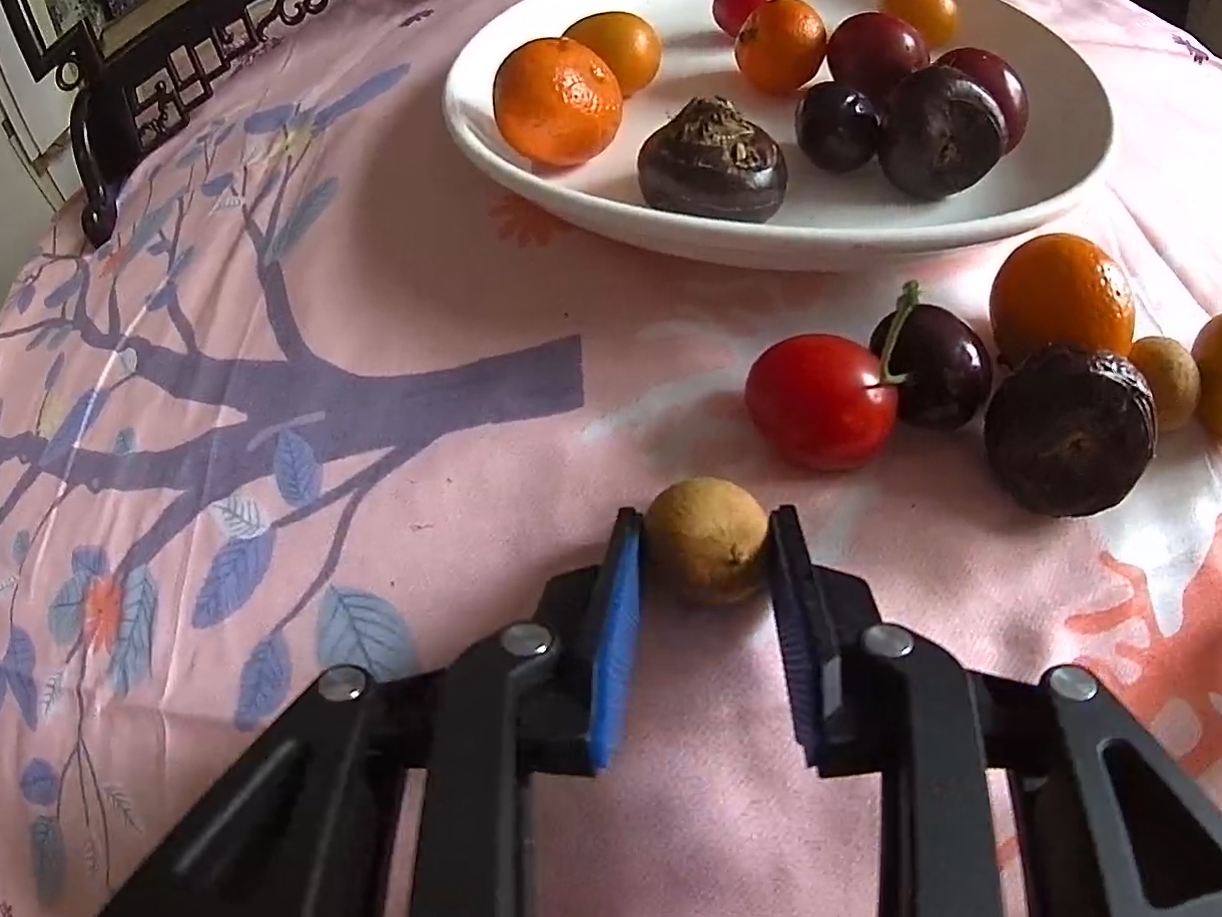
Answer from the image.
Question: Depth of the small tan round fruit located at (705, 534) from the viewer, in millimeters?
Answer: ~108 mm.

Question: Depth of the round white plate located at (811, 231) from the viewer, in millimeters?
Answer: ~131 mm.

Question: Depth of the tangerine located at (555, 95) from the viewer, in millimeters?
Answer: ~170 mm.

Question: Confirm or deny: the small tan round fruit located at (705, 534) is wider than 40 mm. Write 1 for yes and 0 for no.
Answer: 0

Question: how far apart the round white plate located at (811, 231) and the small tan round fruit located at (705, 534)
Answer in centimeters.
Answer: ~7 cm.

